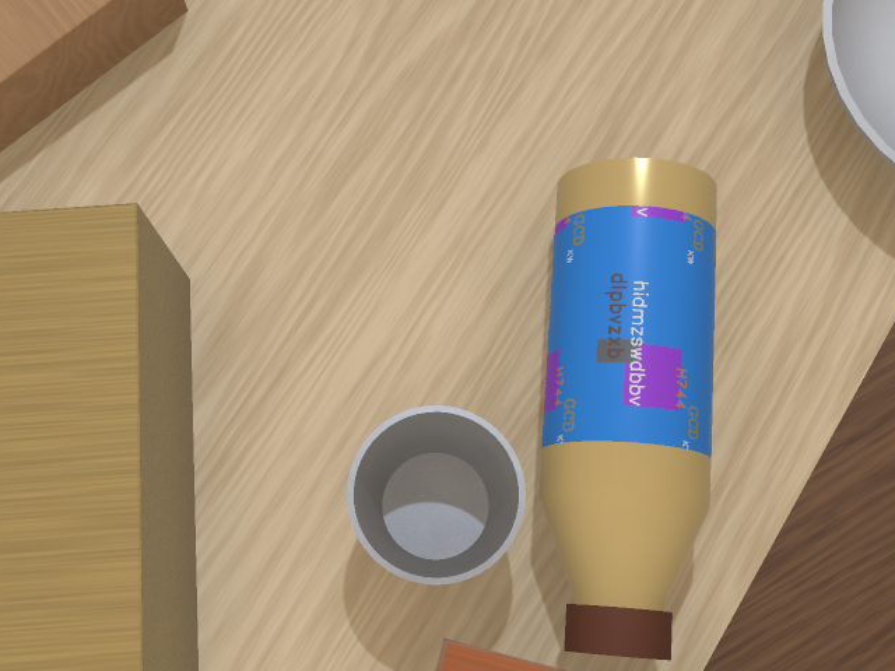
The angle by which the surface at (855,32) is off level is 37 degrees.
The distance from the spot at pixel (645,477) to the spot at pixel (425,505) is 8 centimetres.
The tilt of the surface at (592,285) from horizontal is 37 degrees.
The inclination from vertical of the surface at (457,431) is 11 degrees.
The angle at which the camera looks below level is 76 degrees.
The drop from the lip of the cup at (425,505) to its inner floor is 3 centimetres.
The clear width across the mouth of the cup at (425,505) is 5 centimetres.
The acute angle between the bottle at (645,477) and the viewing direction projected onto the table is 1 degree.
